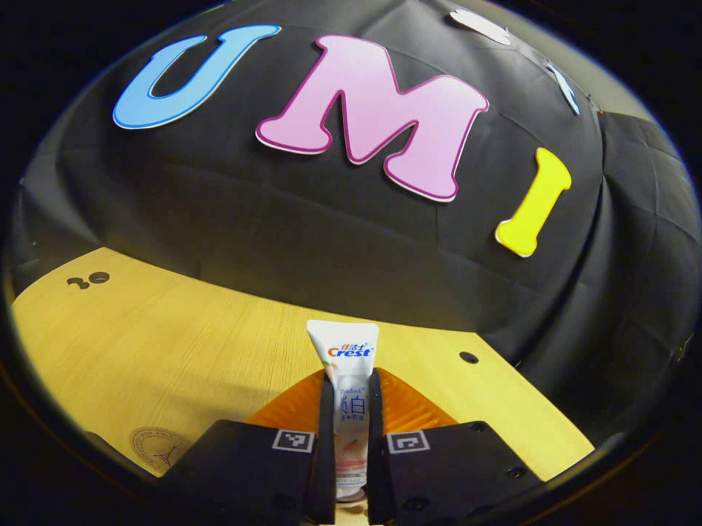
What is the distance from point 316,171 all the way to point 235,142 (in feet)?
0.489

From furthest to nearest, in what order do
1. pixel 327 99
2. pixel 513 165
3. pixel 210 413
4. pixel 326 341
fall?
pixel 513 165, pixel 327 99, pixel 210 413, pixel 326 341

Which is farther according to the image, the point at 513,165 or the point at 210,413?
the point at 513,165

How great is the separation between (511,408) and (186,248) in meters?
0.702

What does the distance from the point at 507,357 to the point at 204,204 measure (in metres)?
0.981

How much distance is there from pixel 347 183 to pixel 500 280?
16.71 inches

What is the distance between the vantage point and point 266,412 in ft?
0.265

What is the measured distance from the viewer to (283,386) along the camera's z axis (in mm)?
254

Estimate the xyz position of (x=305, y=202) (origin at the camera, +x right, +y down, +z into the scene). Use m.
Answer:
(-0.075, -0.112, 0.366)

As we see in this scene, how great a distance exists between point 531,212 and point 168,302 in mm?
761

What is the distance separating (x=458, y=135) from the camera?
33.1 centimetres

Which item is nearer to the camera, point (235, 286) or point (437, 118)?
point (437, 118)

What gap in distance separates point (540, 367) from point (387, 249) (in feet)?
2.373

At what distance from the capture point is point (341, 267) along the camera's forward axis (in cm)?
43.0

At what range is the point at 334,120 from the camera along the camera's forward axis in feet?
0.989

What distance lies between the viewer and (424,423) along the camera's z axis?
73mm

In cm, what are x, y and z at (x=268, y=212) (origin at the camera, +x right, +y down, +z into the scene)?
(-13.8, -9.7, 36.7)

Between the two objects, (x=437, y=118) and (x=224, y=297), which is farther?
(x=224, y=297)

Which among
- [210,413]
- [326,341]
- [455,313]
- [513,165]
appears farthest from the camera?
[455,313]

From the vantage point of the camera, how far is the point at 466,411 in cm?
25.2

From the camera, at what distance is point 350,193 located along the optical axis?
0.367m

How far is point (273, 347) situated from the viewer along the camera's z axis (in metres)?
0.327

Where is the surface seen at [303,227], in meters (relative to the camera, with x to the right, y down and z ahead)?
(-0.081, -0.068, 0.387)
